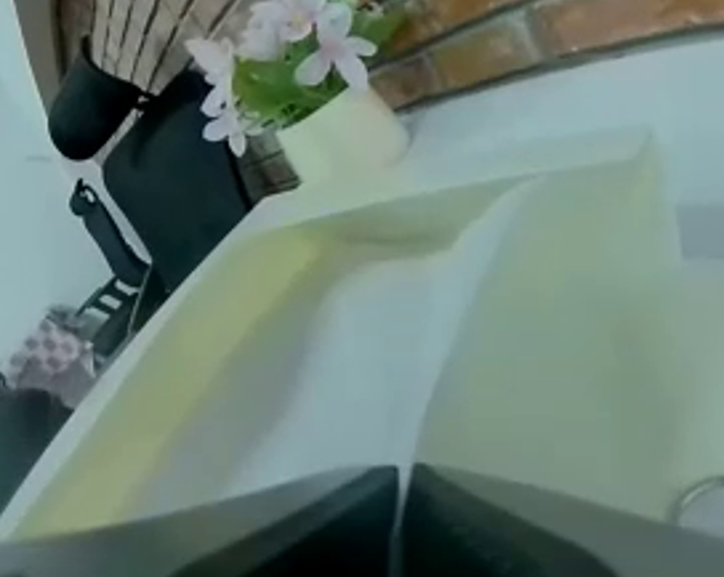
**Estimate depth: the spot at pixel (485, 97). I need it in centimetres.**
Depth: 34.7 centimetres.

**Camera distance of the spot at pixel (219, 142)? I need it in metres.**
Approximately 0.716 metres.

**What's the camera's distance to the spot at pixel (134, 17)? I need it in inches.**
Approximately 26.4 inches.

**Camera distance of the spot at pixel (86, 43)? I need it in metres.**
I'd estimate 0.617 metres.

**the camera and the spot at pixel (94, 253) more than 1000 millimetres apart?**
yes

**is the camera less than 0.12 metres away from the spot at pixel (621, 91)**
no

